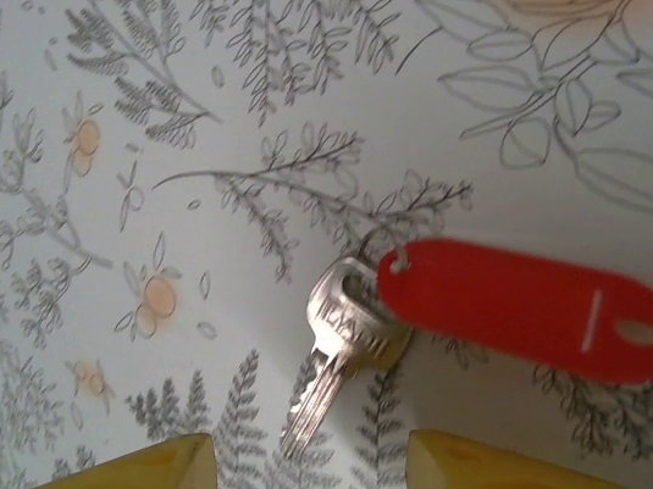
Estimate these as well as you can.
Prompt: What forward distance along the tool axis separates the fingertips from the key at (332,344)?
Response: 0.9 in

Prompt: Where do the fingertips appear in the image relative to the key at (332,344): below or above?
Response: below

